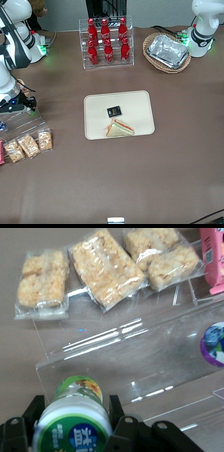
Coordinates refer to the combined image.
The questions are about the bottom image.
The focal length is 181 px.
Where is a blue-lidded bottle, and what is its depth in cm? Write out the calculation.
Position in the image: (220, 345)
Endpoints: (218, 322), (218, 366)
Apparent span = 366 - 322 = 44 px
Actual span ≈ 4.5 cm
Distance from the camera = focal length · actual span / apparent span = 181 · 4.5 / 44 = 18.5 cm
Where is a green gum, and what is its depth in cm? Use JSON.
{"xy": [73, 421], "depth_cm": 11.2}
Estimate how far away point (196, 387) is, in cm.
29.0
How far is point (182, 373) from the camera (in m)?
0.210
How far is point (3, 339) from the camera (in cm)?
28.5
